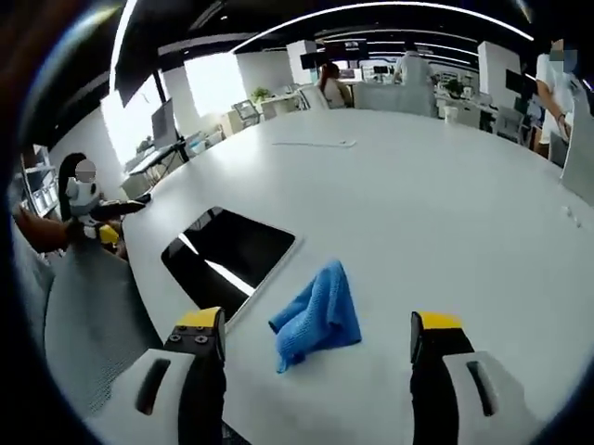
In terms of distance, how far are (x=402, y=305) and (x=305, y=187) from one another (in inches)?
10.78

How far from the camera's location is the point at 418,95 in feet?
2.712

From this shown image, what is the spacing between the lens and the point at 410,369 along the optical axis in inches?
4.86

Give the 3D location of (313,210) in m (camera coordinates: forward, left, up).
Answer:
(0.315, -0.010, 0.023)

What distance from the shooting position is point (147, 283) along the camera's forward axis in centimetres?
24.6

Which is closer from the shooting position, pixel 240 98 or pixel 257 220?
pixel 257 220

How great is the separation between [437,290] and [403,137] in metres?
0.535

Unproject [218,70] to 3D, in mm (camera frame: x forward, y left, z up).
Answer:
(2829, 1870, 3252)

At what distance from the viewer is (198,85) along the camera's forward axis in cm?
272.6

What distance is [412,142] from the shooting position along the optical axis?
0.499 m

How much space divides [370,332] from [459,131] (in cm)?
88.5

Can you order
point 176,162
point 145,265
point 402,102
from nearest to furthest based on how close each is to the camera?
1. point 145,265
2. point 402,102
3. point 176,162

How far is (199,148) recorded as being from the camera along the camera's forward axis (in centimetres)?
296.2

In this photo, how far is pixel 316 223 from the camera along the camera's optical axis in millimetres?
290

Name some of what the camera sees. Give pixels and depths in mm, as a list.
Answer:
- white table [445,205]: 276 mm

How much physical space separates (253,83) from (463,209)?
4830 millimetres

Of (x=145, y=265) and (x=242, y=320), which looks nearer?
(x=242, y=320)

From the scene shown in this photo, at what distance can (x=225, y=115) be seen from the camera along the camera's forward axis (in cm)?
335.2
